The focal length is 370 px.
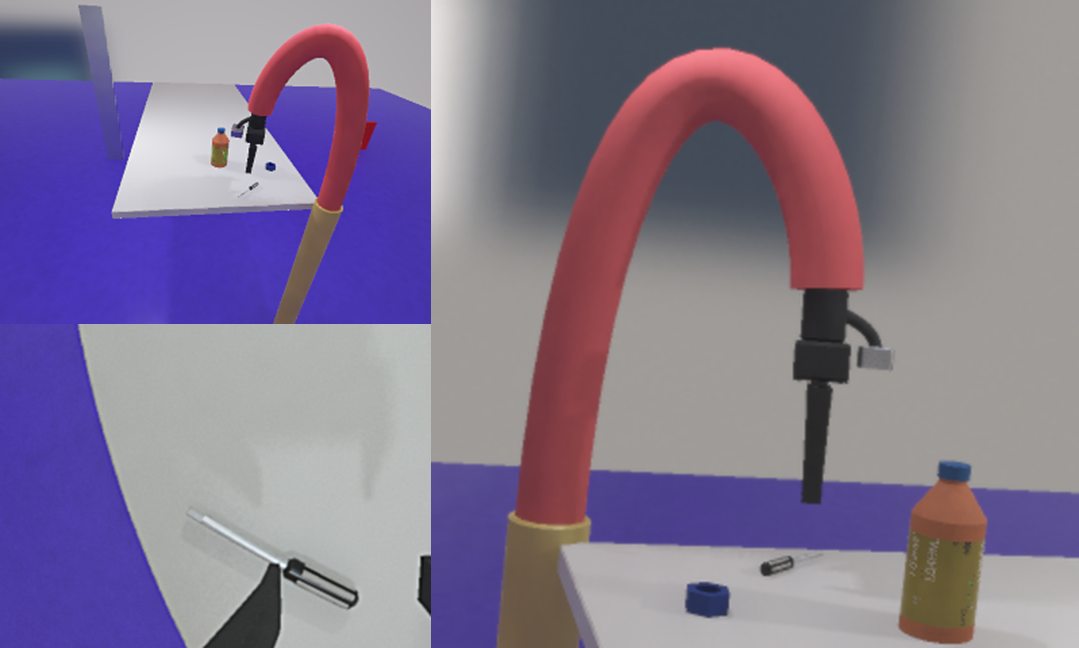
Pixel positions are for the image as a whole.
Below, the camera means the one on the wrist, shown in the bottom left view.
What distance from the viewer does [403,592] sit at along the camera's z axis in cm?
21.4

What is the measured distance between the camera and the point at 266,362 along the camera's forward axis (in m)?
0.21

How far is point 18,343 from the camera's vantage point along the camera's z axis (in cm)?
108.4

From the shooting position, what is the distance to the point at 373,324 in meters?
0.20

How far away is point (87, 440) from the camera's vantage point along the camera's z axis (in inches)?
42.32

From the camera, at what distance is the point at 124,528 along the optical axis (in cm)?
108.4
